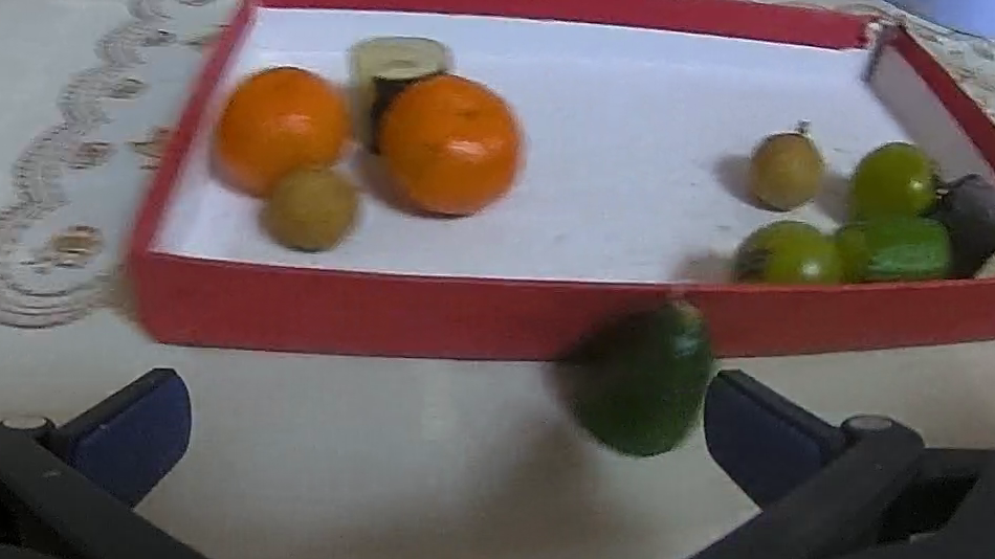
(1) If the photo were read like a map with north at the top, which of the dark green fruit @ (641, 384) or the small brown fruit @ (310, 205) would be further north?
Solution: The small brown fruit.
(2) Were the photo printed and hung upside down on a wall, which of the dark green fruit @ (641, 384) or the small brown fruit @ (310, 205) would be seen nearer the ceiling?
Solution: The dark green fruit.
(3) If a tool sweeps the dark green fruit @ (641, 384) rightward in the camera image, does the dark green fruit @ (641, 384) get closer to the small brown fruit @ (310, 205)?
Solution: No.
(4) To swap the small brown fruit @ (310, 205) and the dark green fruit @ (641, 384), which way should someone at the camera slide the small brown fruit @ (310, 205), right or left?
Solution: Right.
